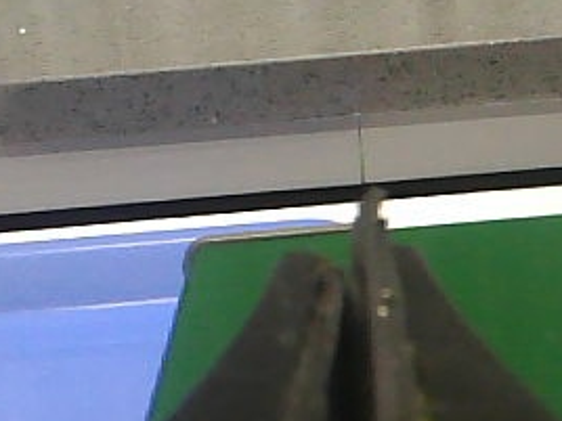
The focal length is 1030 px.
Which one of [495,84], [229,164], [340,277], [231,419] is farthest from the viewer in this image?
[229,164]

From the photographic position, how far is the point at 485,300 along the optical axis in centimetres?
38.8

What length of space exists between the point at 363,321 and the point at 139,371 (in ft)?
1.31

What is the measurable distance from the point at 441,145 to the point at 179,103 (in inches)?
6.28

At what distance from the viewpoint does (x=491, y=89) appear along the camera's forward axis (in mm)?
596

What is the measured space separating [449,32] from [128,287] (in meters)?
0.24

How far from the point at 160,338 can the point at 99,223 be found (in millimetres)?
160

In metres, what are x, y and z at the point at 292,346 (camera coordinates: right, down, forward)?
(0.001, 0.012, 0.095)

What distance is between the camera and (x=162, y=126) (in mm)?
616

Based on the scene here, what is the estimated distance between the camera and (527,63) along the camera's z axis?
587 mm

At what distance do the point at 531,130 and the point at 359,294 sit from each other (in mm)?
525

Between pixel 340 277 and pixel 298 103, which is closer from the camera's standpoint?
pixel 340 277

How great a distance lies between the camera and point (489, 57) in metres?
0.59

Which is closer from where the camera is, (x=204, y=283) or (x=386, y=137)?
(x=204, y=283)

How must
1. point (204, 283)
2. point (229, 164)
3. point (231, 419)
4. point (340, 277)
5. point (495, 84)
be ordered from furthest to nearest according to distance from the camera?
point (229, 164) → point (495, 84) → point (204, 283) → point (340, 277) → point (231, 419)

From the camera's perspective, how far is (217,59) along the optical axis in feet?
2.00

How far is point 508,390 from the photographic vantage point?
3.36 inches

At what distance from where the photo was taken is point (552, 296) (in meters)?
0.39

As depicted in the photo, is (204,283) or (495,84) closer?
(204,283)

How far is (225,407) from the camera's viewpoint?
0.283 ft

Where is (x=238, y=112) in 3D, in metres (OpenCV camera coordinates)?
(-0.026, -0.058, 0.609)

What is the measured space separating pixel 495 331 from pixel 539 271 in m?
0.05

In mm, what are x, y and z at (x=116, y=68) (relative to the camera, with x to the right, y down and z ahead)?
(-98, -85, 612)
